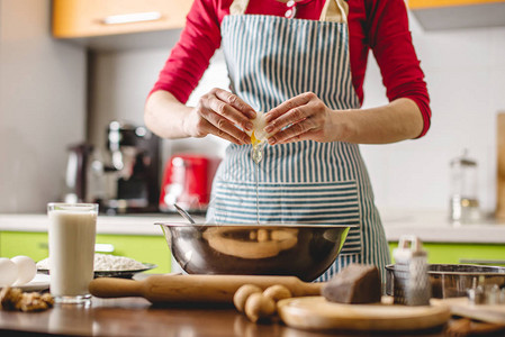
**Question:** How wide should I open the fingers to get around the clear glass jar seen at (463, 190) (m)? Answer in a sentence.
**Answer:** For the clear glass jar seen at (463, 190), the width is 0.08 metres.

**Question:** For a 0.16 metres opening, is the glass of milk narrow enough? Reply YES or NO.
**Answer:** YES

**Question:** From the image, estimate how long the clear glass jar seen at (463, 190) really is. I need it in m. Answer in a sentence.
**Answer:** From one end to the other, the clear glass jar seen at (463, 190) is roughly 0.21 metres.

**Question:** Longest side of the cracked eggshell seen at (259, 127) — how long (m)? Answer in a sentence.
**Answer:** The physical length of the cracked eggshell seen at (259, 127) comes to roughly 0.05 metres.

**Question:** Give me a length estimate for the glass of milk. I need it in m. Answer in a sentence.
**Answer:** The longest visible dimension of the glass of milk is 0.14 metres.

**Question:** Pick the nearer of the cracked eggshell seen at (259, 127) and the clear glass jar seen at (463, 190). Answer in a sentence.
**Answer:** The nearer to the camera, of the cracked eggshell seen at (259, 127) and the clear glass jar seen at (463, 190), is the cracked eggshell.

